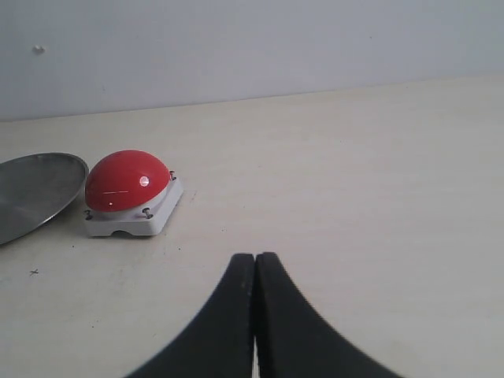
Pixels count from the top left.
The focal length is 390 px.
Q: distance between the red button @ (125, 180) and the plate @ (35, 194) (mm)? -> 192 mm
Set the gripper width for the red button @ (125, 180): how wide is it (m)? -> 0.106 m
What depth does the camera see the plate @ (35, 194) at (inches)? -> 20.4 in
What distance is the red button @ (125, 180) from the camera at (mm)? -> 404 mm
